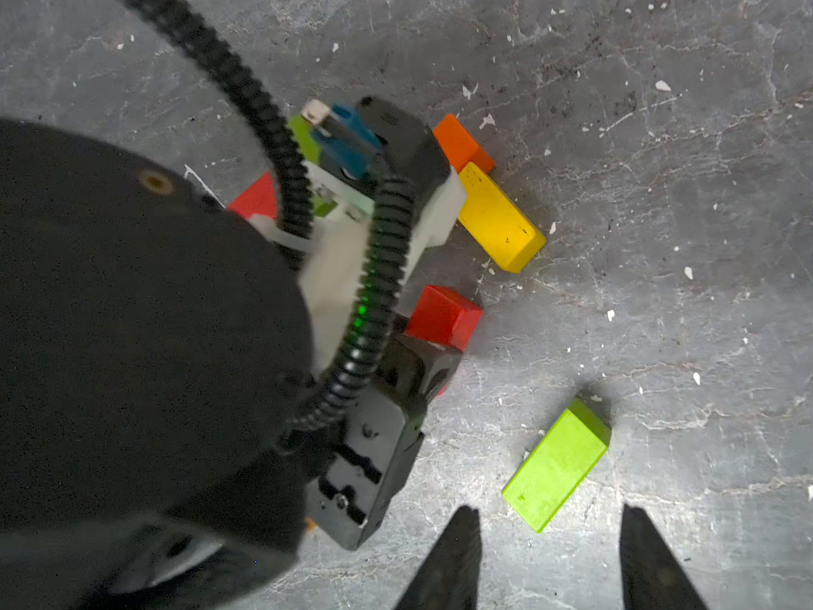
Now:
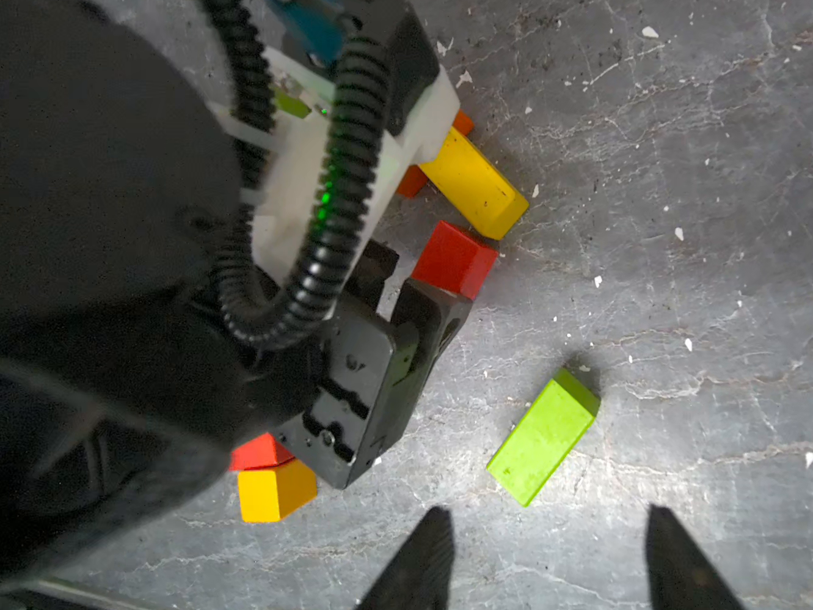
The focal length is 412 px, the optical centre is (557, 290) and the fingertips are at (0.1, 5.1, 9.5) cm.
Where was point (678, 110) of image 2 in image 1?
[689, 158]
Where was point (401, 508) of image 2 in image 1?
[413, 531]
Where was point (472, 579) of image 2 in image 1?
[482, 604]
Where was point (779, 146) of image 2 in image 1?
[783, 195]
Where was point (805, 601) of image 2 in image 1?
out of view
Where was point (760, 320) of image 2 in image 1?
[765, 357]
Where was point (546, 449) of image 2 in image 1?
[560, 476]
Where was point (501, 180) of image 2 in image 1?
[521, 216]
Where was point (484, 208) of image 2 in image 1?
[505, 244]
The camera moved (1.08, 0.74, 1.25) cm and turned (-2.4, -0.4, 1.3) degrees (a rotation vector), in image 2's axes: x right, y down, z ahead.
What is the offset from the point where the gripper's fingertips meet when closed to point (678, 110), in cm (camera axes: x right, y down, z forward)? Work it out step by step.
Same point in image 1: (689, 158)
Lens distortion: small, but non-square pixels can throw off triangulation
Estimated depth ~ 22.4 cm
Right of the camera ~ 6.6 cm
Down from the camera ~ -9.2 cm
From the fingertips = (right, down, depth) - fingertips = (6.6, -9.2, 22.4) - (0.1, 5.1, 9.5) = (6.5, -14.3, 12.9) cm
Between the fingers? no
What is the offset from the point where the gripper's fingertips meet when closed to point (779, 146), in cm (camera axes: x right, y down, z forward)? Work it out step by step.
Same point in image 1: (783, 195)
Lens distortion: small, but non-square pixels can throw off triangulation
Estimated depth ~ 21.3 cm
Right of the camera ~ 11.5 cm
Down from the camera ~ -6.9 cm
From the fingertips = (right, down, depth) - fingertips = (11.5, -6.9, 21.3) - (0.1, 5.1, 9.5) = (11.4, -12.0, 11.8) cm
Between the fingers? no
